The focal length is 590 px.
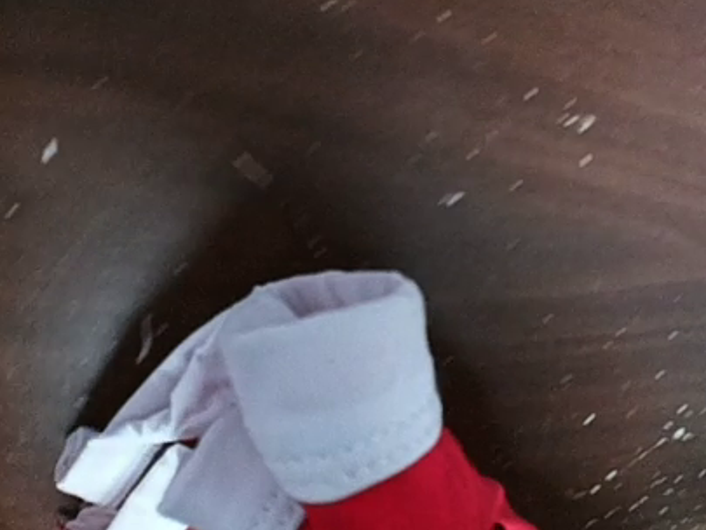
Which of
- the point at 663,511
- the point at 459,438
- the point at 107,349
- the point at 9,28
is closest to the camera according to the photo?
the point at 9,28

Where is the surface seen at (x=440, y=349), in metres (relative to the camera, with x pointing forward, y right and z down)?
(0.198, 0.030, 0.029)

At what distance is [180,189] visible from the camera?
16.4cm

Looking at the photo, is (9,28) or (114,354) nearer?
(9,28)

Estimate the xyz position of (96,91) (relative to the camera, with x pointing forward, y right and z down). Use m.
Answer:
(0.150, -0.073, -0.047)

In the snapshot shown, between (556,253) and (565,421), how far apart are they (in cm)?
7.5

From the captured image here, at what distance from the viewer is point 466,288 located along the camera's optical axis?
192 mm

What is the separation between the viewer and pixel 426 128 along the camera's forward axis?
0.559ft

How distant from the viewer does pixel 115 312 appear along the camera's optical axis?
0.17 metres

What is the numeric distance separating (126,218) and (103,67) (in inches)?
1.72

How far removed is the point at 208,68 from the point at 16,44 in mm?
58

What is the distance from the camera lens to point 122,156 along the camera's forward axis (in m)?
0.16

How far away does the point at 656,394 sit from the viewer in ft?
0.75

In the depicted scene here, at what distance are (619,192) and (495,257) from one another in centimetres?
5.2

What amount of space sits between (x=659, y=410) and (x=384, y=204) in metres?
0.16

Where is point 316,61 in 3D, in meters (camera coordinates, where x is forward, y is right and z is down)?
(0.159, -0.011, -0.057)

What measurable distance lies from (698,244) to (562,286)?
65 millimetres

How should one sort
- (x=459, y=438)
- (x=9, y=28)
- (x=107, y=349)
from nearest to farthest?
(x=9, y=28), (x=107, y=349), (x=459, y=438)

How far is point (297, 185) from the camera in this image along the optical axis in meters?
0.17

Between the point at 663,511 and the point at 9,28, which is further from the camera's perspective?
the point at 663,511

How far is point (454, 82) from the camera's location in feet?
0.55

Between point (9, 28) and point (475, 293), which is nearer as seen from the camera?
point (9, 28)

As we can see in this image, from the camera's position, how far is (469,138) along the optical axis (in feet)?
0.57
